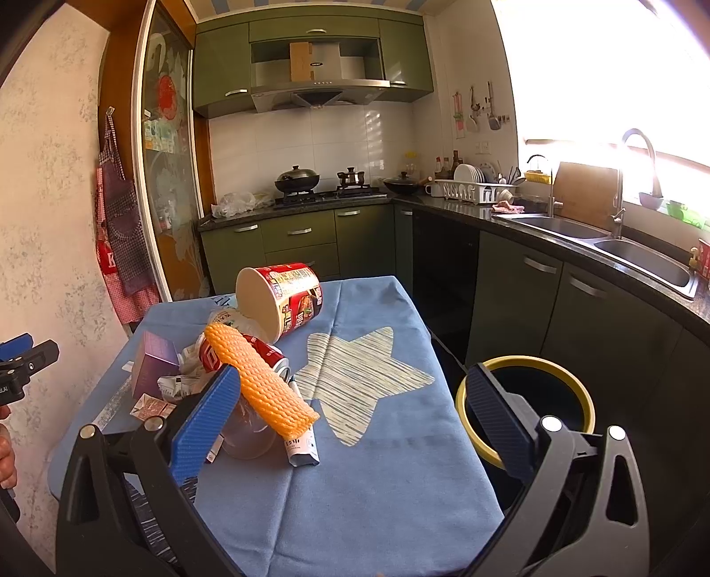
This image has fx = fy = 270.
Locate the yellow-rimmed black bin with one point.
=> <528, 362>
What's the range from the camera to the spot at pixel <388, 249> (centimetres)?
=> 181 centimetres
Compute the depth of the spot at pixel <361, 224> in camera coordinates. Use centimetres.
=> 171 centimetres
